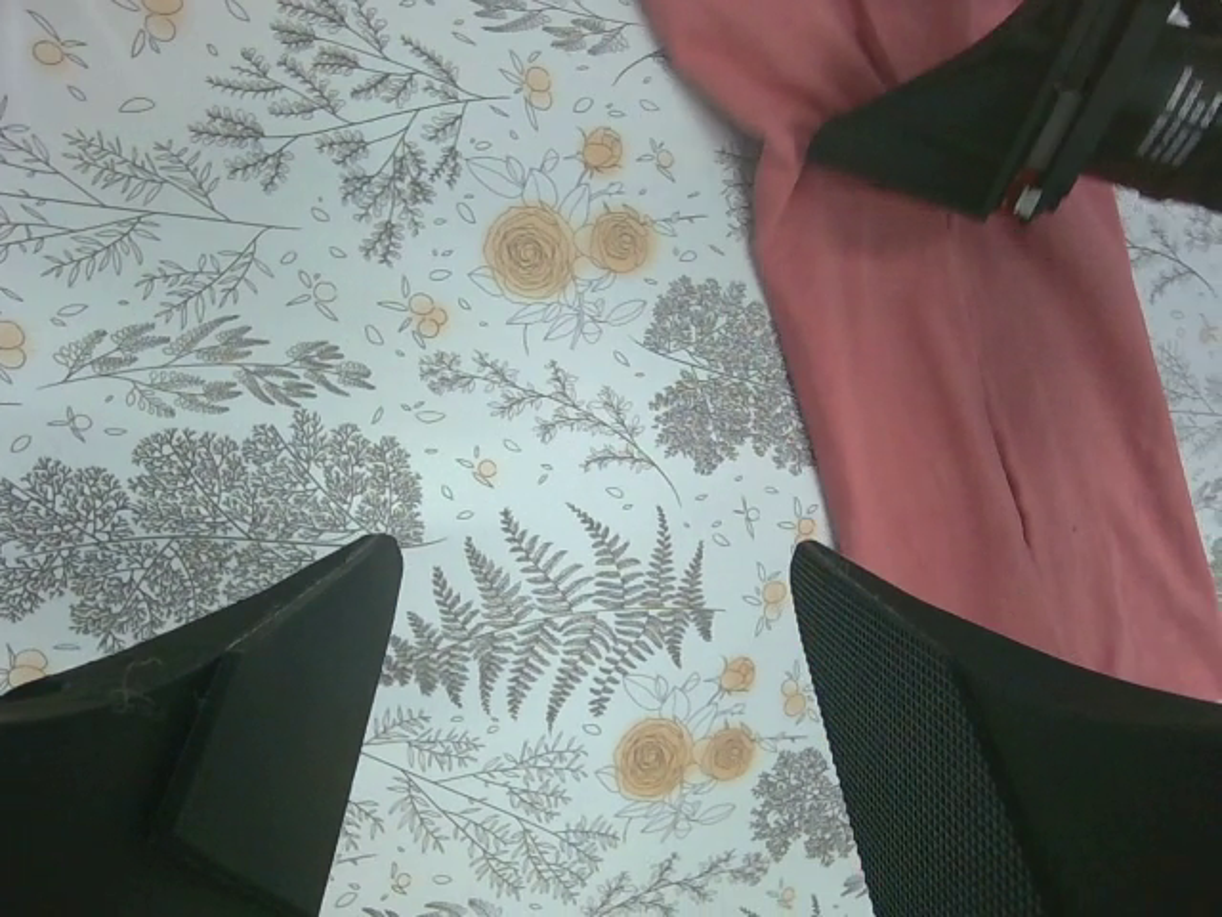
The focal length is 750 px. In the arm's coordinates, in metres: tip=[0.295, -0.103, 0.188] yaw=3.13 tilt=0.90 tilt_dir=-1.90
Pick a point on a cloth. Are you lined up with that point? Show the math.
Cloth: at (974, 373)
Going straight down, the gripper lands at: (438, 493)
Offset right in the picture ≈ 0.272 m
Offset up in the picture ≈ 0.058 m
Picture right, in the arm's axes = (cos(yaw), sin(yaw)) = (cos(3.13), sin(3.13)) = (-1.000, 0.012)
Picture up, in the arm's axes = (-sin(yaw), cos(yaw)) = (-0.012, -1.000)
Move = offset right × picture right + offset up × picture up = 0.272 × (-1.000, 0.012) + 0.058 × (-0.012, -1.000) = (-0.273, -0.055) m
New position = tip + move = (0.295, -0.103) + (-0.273, -0.055) = (0.022, -0.158) m
Distance to move = √((-0.273)² + (-0.055)²) = 0.278 m
Lined up (within 0.02 m)? 0.278 ≥ 0.02, so no
